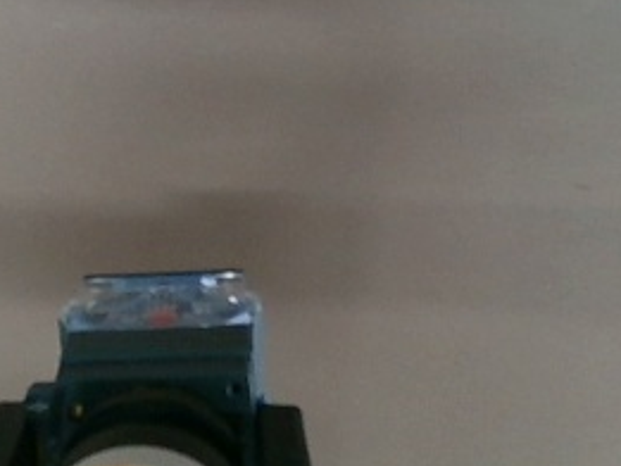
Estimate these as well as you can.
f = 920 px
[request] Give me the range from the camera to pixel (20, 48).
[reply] 232 millimetres or so.
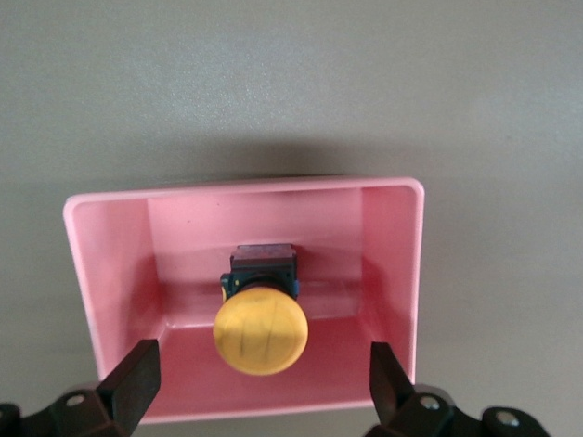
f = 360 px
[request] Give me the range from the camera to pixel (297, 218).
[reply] 215 millimetres or so.
